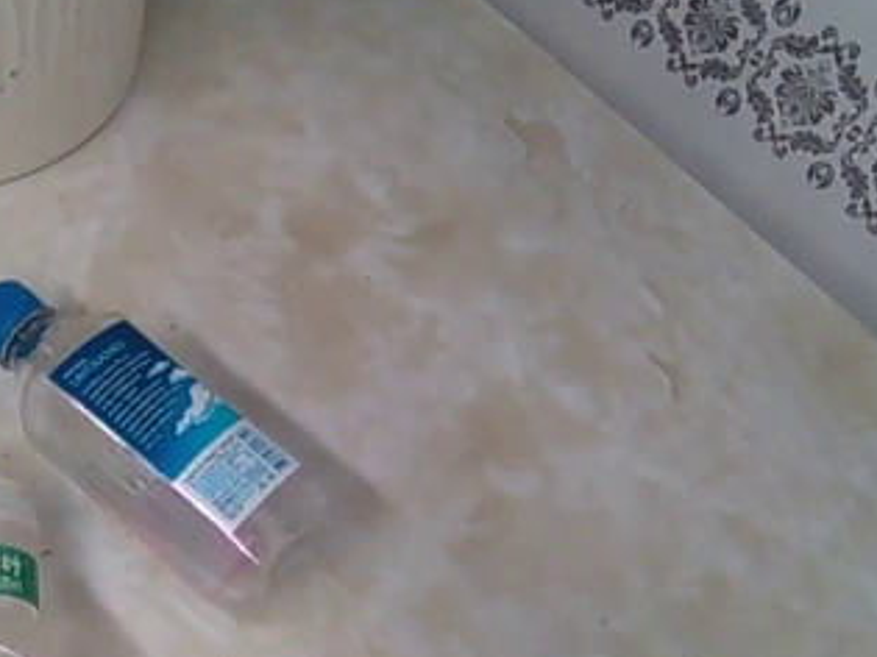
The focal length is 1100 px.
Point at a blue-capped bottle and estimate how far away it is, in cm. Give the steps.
Location: (199, 477)
Endpoints: (85, 488), (189, 368)
Apparent size = sqrt((189 - 85)^2 + (488 - 368)^2) = 159 px
Real size: about 6.0 cm
Distance from the camera = focal length * real size / apparent size = 1100 * 6.0 / 159 = 41.5 cm
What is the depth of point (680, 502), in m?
0.478
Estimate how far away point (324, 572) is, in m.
0.436
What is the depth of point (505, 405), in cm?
49.1
